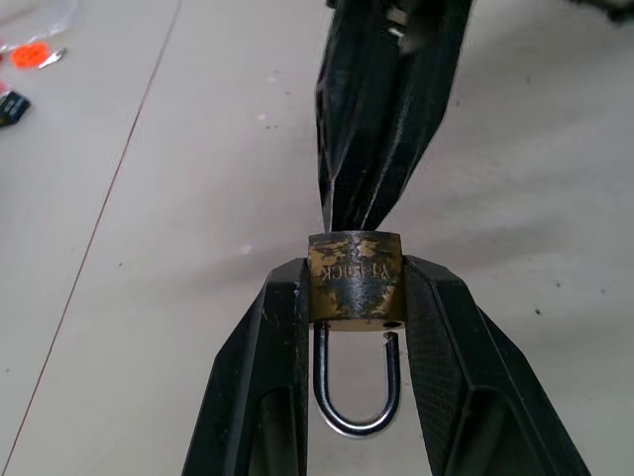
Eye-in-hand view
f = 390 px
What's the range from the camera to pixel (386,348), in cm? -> 10.0
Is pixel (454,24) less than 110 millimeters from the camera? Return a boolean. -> true
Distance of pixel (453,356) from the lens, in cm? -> 6.3
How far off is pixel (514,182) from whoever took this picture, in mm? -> 148
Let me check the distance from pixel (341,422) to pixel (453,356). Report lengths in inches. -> 1.4
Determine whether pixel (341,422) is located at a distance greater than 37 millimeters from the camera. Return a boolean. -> true
